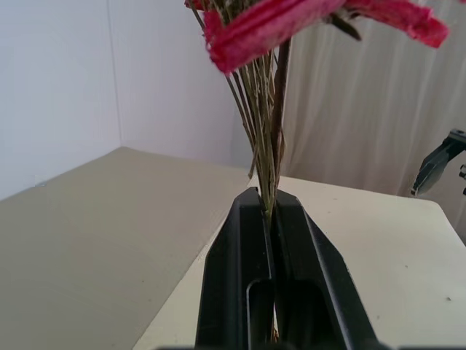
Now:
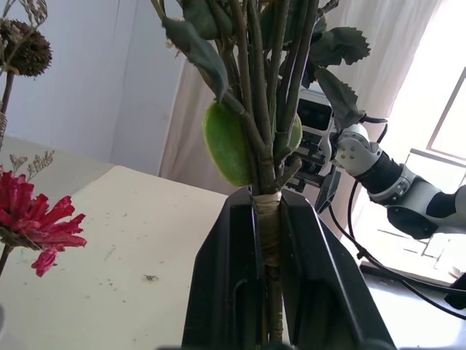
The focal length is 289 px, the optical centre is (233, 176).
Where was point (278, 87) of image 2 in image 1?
moved
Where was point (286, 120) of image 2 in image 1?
moved
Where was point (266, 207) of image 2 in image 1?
moved
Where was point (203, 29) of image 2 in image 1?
moved
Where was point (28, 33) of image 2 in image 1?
moved
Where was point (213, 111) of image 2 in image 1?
moved
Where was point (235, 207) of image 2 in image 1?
on the gripper
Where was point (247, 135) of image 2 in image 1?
moved
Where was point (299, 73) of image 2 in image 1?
moved
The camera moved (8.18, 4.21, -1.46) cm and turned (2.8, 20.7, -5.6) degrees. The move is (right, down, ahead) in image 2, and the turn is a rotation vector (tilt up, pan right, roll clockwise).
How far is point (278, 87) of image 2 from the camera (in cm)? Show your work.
Same point in image 1: it moved, so can't triangulate
Estimated depth: about 8.4 cm
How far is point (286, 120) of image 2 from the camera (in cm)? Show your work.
Same point in image 1: it moved, so can't triangulate
Estimated depth: about 8.4 cm
